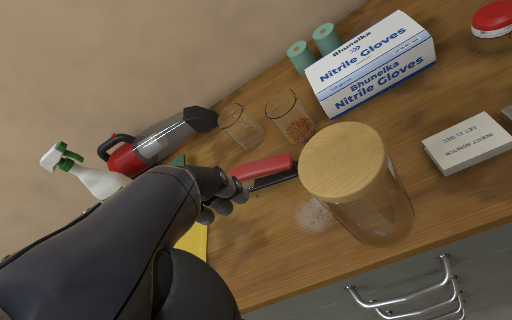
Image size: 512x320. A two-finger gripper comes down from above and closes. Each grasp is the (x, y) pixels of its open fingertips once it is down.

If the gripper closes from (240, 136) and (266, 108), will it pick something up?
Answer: No

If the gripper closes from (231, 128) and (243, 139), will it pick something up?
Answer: Yes

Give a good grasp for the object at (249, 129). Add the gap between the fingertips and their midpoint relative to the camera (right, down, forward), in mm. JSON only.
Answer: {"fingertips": [[229, 141], [255, 114]], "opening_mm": 86, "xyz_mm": [-31, -72, 646]}

